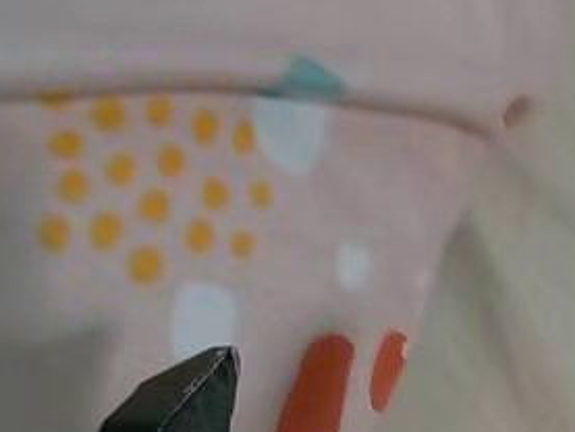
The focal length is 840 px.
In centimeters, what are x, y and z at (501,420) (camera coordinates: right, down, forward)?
(7.2, 7.0, 27.8)

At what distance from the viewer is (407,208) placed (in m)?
0.245

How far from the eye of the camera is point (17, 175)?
175mm

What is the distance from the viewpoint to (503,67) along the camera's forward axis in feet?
0.895

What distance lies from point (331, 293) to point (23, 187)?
76mm

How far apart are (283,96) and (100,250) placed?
61 millimetres

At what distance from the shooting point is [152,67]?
19.2cm

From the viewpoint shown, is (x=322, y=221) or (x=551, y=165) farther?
(x=551, y=165)

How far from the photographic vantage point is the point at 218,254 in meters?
0.182

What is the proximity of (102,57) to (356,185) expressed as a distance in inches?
2.80

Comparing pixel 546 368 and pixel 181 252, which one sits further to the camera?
pixel 546 368

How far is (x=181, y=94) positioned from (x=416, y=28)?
7.6cm

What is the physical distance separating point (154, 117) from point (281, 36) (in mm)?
40

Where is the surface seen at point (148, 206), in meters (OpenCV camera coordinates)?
(-0.028, -0.002, 0.179)

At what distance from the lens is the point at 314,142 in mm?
214

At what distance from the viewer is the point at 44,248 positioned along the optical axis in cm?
17.1

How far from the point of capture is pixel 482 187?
303 millimetres

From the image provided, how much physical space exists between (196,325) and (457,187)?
0.125 meters

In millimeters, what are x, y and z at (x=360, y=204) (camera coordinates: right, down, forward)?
(19, -3, 225)

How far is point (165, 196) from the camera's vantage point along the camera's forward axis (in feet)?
0.593
